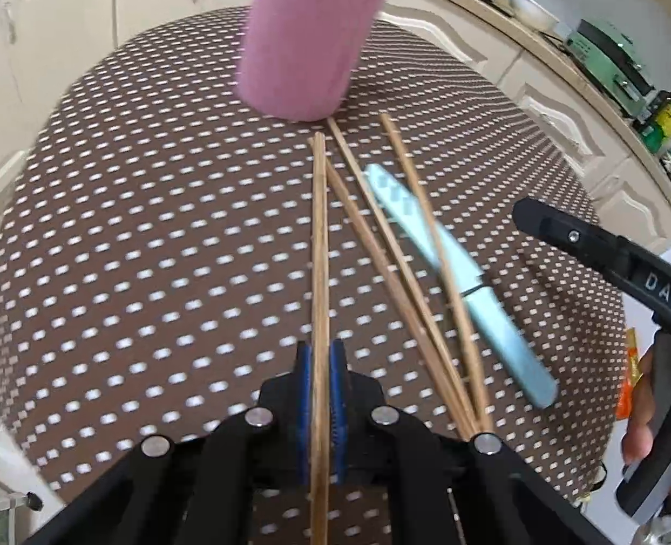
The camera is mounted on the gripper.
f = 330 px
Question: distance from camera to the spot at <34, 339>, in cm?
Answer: 9.5 cm

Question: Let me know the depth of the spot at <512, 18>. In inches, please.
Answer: 21.5 in

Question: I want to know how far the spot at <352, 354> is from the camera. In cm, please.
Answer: 14.2 cm

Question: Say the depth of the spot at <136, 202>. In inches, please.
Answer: 5.4 in

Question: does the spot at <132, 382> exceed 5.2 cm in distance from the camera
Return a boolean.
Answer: True

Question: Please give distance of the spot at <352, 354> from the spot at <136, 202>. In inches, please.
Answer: 4.9 in

